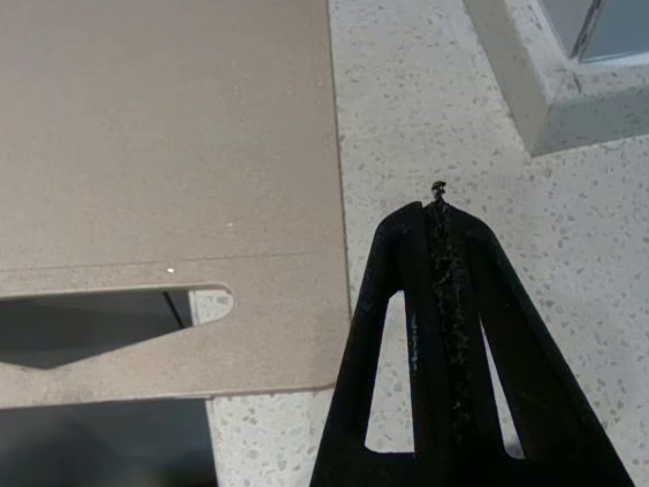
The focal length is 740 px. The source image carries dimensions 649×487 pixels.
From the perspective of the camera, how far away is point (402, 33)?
1.312ft

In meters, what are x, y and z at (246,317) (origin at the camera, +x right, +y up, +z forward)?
(-0.034, -0.032, 0.325)

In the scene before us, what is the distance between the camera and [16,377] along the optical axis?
307mm

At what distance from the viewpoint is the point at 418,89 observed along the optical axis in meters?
0.383

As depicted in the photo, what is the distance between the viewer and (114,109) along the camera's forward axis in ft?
1.251

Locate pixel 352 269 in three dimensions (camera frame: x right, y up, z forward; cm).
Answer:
(1.3, -1.2, 33.7)

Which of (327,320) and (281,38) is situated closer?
(327,320)

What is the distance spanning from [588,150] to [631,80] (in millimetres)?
43

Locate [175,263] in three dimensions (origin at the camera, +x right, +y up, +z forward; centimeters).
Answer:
(-6.8, -0.9, 34.0)

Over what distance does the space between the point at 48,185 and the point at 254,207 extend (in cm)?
10.0

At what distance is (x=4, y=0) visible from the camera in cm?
41.9

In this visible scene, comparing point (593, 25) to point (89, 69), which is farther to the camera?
point (89, 69)

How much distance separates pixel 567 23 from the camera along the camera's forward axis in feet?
1.049

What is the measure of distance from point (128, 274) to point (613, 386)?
217mm

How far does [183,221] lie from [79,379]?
0.281 ft

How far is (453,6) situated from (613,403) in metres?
0.227

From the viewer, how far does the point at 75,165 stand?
14.48 inches

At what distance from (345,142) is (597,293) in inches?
5.52

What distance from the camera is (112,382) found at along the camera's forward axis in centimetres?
30.7

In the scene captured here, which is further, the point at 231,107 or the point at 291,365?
the point at 231,107

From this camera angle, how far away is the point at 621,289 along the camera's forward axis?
0.325m
